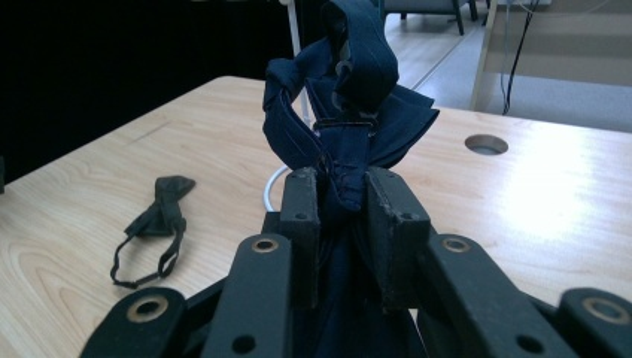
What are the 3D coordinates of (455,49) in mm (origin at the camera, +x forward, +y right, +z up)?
(2569, 1116, 1025)

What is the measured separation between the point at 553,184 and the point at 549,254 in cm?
10.2

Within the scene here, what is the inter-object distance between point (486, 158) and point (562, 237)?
0.409 ft

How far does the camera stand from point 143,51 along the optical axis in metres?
1.166

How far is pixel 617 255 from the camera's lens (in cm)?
26.1

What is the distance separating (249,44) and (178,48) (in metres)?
0.322

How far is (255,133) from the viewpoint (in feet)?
1.588

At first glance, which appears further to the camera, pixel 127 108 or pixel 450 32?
pixel 450 32

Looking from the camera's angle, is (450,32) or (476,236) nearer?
(476,236)

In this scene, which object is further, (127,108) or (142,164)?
(127,108)

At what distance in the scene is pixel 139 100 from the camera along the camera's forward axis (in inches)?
46.95

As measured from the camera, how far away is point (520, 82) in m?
1.962

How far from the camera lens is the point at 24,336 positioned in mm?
260

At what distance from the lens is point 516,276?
0.256 m

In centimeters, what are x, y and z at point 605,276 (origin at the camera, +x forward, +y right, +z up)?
(24.8, 22.4, -7.6)

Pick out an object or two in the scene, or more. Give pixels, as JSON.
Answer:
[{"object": "dark navy bow tie", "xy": [351, 112]}]

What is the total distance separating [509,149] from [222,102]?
46.4 centimetres

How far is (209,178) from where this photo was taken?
40.7 centimetres
